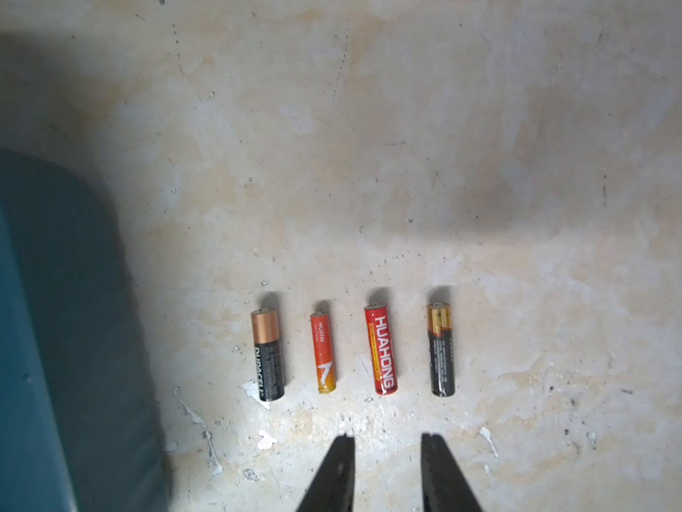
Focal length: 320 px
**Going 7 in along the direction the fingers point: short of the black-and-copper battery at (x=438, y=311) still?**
No.

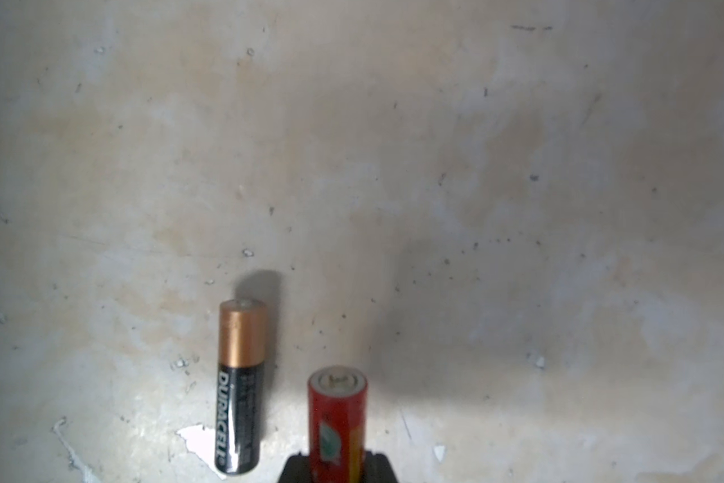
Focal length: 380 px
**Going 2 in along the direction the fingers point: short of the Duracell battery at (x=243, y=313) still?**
No.

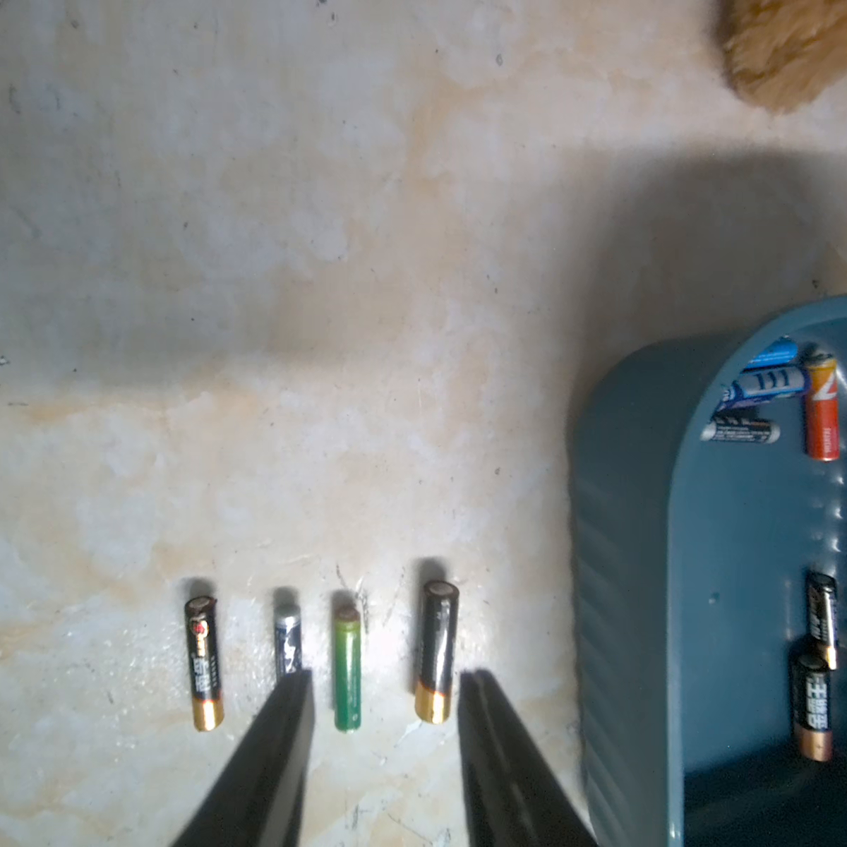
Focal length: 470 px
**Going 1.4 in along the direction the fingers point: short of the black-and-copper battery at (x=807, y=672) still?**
Yes.

